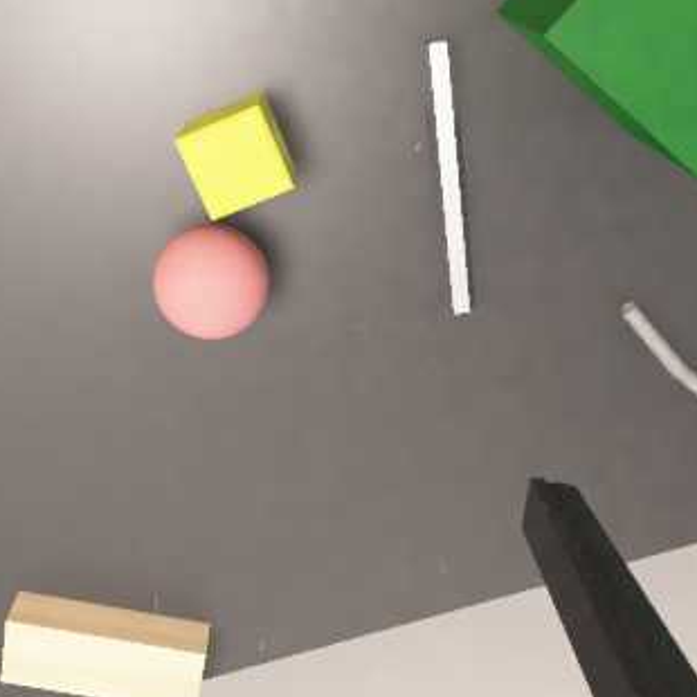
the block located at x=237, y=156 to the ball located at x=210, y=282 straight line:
3.5 cm
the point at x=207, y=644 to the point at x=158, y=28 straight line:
22.6 cm
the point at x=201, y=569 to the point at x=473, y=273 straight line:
14.7 cm
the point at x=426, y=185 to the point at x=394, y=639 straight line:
64.6 cm
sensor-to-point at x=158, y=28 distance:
24.0 cm
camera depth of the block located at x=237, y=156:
23.3 cm
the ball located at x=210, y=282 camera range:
24.1 cm
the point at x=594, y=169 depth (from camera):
26.5 cm
